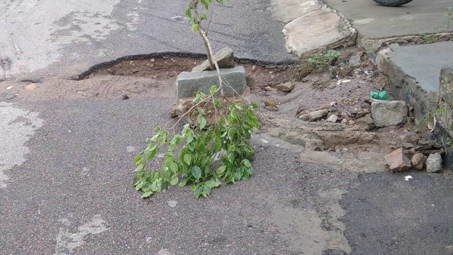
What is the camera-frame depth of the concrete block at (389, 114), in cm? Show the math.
Edges: (370, 113), (407, 113)
Real size across the view ≈ 25.1 cm
Apparent size = 407 − 370 = 37 px
Focal length ≈ 660 px
Depth = focal length × real size ÷ apparent size = 660 × 25.1 ÷ 37 = 447.7 cm
